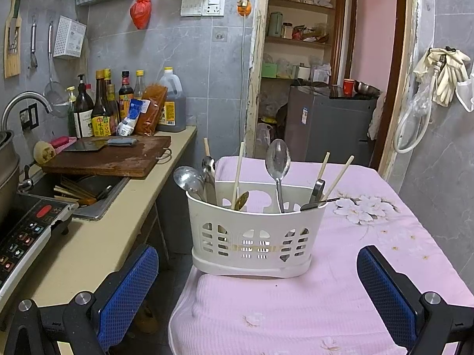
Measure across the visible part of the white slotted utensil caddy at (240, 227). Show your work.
True span ≈ 17.2 cm
Edge pixels: (190, 226), (317, 231)
Apparent span = √((317 − 190)² + (231 − 226)²) = 127 px
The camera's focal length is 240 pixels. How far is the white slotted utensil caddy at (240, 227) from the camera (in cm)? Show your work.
Distance from the camera = focal length × true span / apparent span = 240 × 17.2 / 127 = 32.5 cm
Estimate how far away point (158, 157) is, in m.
0.62
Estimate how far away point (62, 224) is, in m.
0.30
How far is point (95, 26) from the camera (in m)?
0.70
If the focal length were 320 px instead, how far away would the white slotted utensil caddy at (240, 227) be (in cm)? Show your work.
Distance from the camera = focal length × true span / apparent span = 320 × 17.2 / 127 = 43.3 cm
